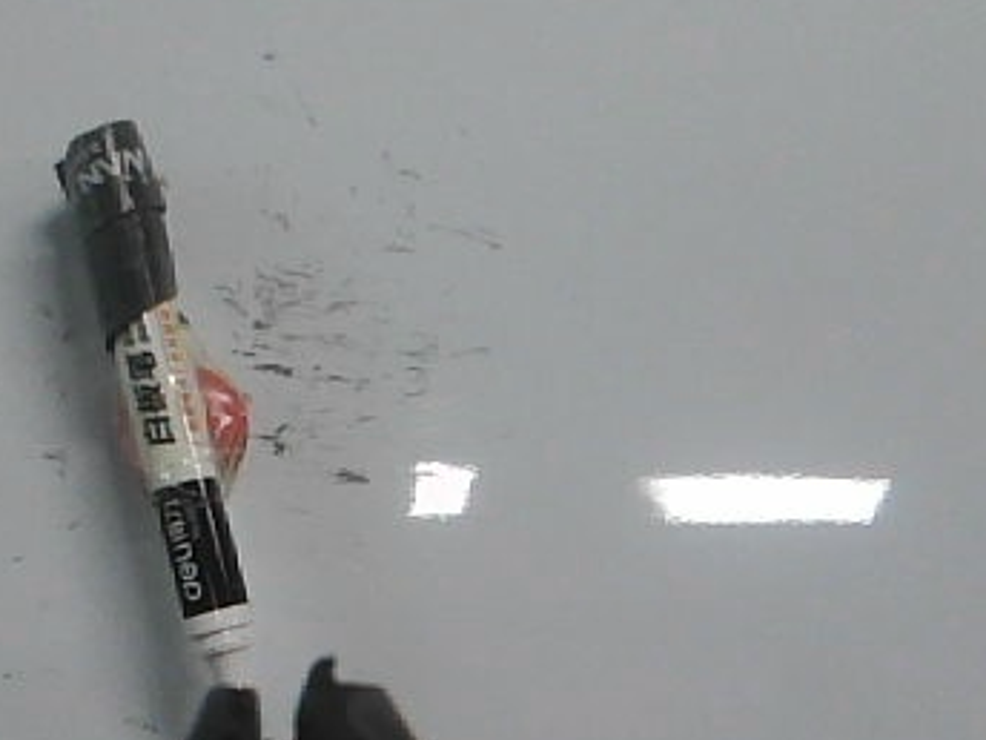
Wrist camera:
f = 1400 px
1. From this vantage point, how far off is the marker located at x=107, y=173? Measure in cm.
Around 30.1 cm
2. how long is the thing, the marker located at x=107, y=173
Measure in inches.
Around 4.7 in
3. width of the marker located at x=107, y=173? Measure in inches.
Around 0.6 in
